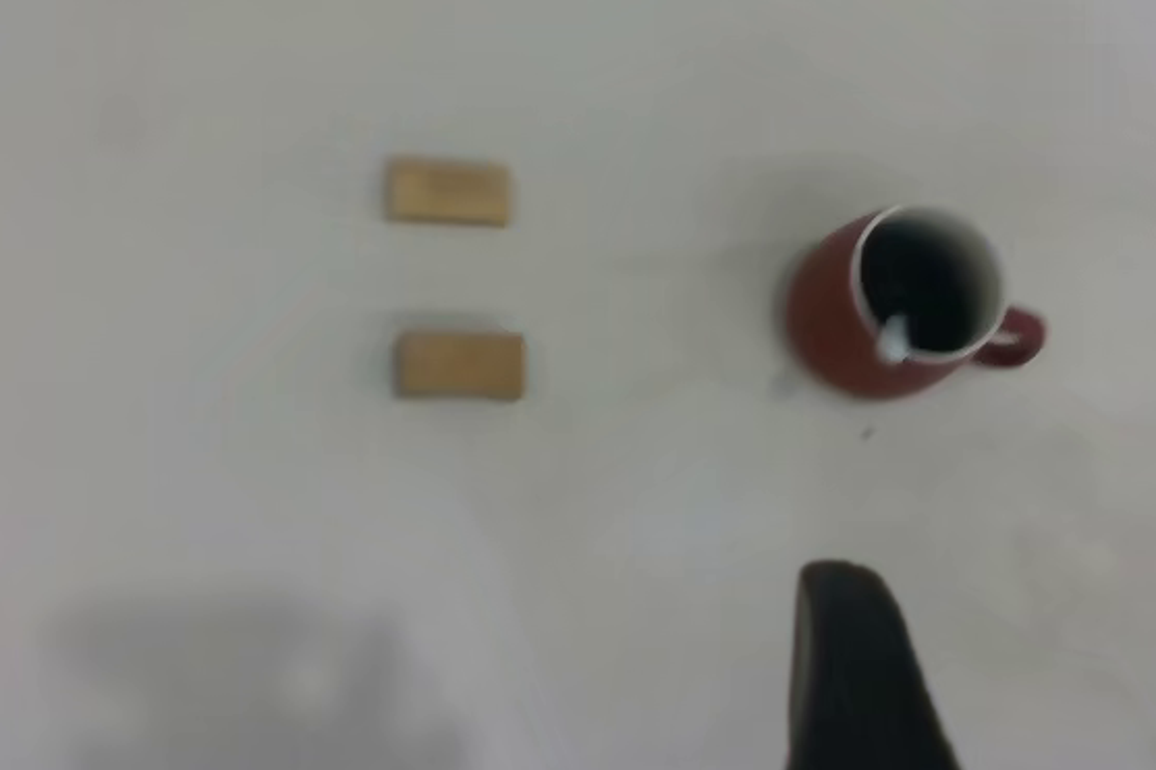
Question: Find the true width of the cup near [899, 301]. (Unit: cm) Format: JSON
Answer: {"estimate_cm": 11.0}

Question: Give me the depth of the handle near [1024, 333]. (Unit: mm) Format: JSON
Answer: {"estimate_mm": 674}

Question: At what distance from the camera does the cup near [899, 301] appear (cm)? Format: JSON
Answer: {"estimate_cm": 67.1}

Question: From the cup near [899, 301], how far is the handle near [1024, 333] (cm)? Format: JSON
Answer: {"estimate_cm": 6.8}

